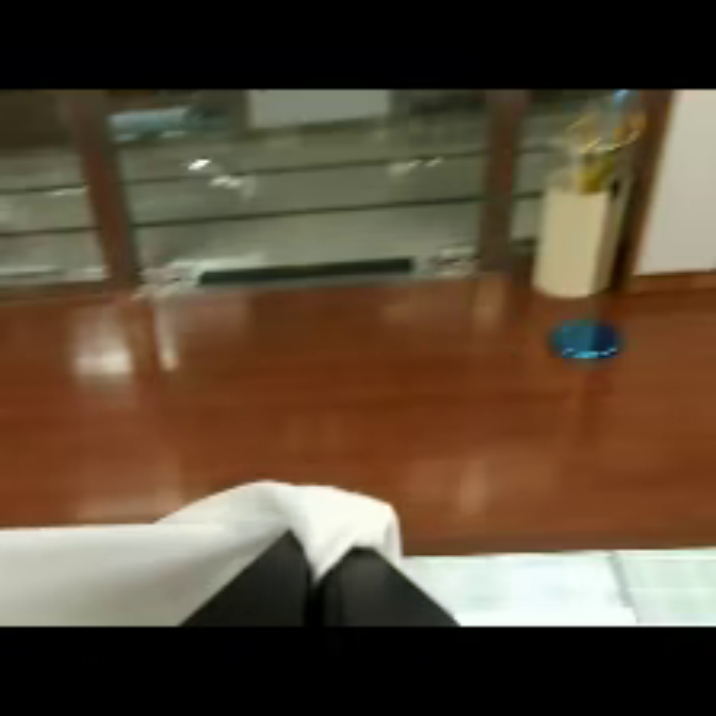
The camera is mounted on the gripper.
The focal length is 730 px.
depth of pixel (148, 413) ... 1.2 m
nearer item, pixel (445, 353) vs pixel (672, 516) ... pixel (672, 516)
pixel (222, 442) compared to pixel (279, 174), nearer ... pixel (222, 442)
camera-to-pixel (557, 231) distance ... 1.4 m
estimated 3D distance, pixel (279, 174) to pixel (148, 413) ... 0.6 m
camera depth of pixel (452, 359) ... 1.3 m
